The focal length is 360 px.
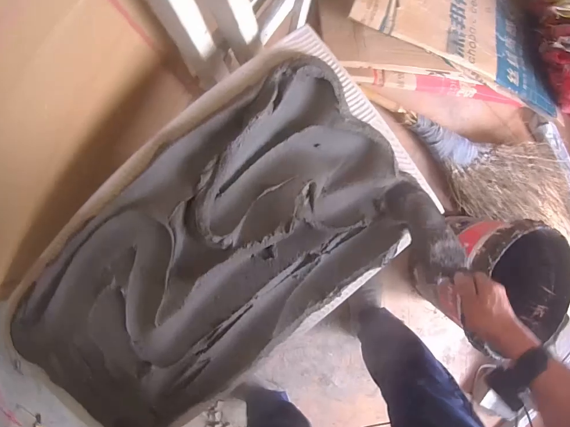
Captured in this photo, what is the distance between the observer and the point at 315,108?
533 millimetres

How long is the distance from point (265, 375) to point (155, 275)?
53.5 centimetres

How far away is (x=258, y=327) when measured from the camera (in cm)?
54.5

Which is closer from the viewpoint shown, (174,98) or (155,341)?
(155,341)

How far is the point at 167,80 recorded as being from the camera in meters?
0.686

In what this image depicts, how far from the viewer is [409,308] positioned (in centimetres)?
93.9

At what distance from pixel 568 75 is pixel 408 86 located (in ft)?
1.588

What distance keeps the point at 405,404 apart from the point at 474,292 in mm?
272

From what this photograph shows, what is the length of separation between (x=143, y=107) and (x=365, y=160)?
444 mm

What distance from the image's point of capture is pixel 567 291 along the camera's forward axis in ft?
2.020

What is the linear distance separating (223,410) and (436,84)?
42.45 inches

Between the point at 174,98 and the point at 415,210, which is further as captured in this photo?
the point at 174,98

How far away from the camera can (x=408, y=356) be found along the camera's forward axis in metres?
0.630

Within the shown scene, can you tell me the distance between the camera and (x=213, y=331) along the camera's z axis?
0.533 meters

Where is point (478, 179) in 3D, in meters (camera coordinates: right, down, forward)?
(0.513, -0.098, 0.856)

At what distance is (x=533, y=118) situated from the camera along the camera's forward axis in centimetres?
91.7

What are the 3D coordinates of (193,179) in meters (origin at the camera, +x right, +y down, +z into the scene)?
(-0.133, -0.050, 0.506)

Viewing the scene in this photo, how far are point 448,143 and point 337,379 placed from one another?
711 mm

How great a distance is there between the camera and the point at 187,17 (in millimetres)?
441

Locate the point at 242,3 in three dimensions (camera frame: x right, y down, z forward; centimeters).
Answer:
(-6.6, -29.8, 44.4)
